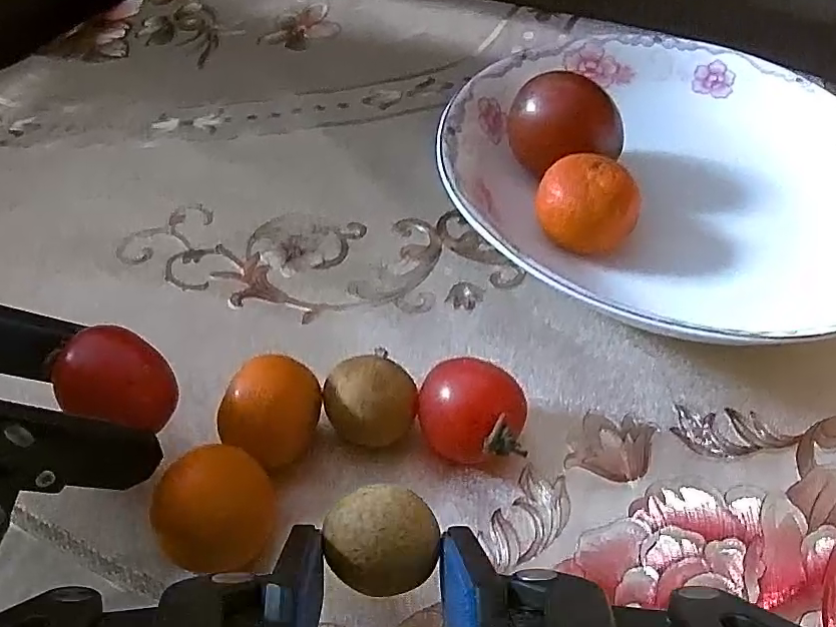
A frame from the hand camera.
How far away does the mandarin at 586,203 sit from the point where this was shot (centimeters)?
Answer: 23.0 cm
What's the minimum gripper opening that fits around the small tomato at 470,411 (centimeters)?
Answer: 3.0 cm
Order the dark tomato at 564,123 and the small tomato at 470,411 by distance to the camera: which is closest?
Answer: the small tomato
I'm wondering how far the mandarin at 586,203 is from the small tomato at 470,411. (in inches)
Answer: 3.3 in
